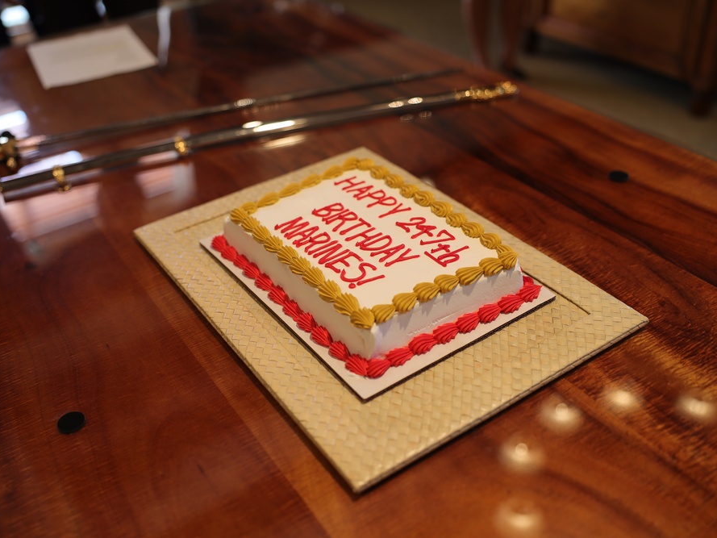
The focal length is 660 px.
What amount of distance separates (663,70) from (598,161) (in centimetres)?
161

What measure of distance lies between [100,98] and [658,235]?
1.21m

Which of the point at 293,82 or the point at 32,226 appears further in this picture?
the point at 293,82

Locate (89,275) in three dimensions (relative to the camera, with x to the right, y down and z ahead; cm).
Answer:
(-41, 1, 101)

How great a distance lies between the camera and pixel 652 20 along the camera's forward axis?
2.49 meters

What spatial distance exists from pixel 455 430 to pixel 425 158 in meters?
0.65

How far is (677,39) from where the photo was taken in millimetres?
2442

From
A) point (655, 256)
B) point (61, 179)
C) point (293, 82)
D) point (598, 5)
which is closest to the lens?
point (655, 256)

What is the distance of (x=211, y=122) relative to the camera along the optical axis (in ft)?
4.61

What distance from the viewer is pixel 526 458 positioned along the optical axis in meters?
0.70

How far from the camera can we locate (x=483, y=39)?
109 inches

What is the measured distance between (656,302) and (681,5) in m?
1.93

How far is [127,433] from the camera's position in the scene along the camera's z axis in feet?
2.47

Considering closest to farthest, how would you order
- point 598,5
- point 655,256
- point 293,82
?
point 655,256, point 293,82, point 598,5

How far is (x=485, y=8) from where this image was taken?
273 cm

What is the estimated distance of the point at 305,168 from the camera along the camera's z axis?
120 centimetres

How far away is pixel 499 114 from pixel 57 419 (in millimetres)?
1014

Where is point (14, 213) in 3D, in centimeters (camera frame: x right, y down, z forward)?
(-61, -10, 117)

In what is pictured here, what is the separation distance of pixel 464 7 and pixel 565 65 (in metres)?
0.59

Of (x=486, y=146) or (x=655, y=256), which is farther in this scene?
(x=486, y=146)

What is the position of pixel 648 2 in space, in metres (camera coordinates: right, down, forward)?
(1.08, -0.99, 2.48)

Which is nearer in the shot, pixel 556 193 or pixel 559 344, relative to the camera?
pixel 559 344

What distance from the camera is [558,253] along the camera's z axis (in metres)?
0.98
